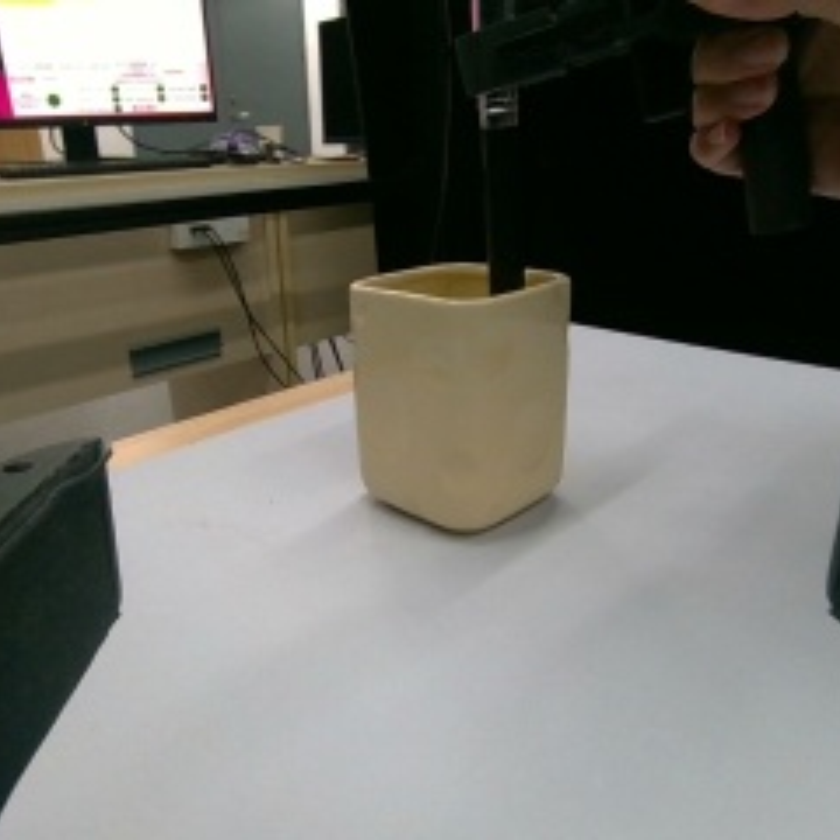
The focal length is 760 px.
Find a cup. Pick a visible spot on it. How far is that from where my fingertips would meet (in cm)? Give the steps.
Where the fingertips would meet: pixel (454, 470), depth ≈ 11.4 cm
Cup: pixel (460, 397), depth ≈ 31.8 cm
Ahead = object depth − fingertip depth = 31.8 − 11.4 = 20.4 cm
Right of the fingertips ≈ 2.0 cm
Down from the fingertips ≈ -1.7 cm
Distance = √(ahead² + right² + down²) = √(20.4² + 2.0² + (-1.7)²) = 20.6 cm
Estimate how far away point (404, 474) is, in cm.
35.1
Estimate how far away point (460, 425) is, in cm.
32.3
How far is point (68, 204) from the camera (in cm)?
124.1
